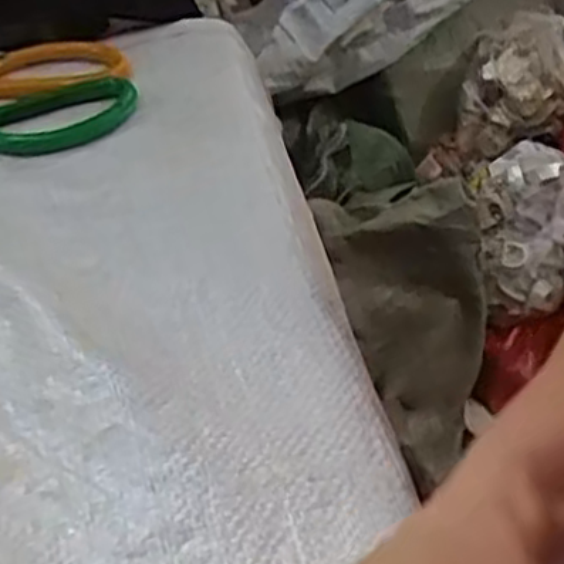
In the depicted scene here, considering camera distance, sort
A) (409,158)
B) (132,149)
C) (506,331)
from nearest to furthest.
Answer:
(132,149)
(506,331)
(409,158)

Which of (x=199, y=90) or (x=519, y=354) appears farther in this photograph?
(x=519, y=354)

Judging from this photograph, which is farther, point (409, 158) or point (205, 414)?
point (409, 158)

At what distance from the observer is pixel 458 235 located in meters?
1.03

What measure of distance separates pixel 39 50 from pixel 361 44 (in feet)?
2.71

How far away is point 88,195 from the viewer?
45.2 centimetres

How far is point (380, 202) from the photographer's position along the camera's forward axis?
3.973 feet

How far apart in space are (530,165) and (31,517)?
97.0 centimetres

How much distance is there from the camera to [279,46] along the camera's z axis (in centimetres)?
123.7

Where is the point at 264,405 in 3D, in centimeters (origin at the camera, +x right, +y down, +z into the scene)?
(-0.6, 4.5, 34.3)

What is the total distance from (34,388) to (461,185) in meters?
0.75

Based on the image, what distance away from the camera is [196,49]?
0.56 meters

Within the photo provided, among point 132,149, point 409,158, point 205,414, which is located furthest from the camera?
point 409,158

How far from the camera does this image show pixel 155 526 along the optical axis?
1.007ft

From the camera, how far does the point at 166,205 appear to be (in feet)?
1.45

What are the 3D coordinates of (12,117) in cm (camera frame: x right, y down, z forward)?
(-14.3, -8.8, 50.6)

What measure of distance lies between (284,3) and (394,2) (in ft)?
0.51

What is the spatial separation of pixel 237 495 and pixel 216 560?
0.074 feet

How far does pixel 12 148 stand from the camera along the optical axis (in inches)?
19.17

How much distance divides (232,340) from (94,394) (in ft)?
0.19

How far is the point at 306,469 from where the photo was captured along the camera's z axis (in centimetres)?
31.9

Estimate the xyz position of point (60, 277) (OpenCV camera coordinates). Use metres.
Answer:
(-0.092, -0.002, 0.400)
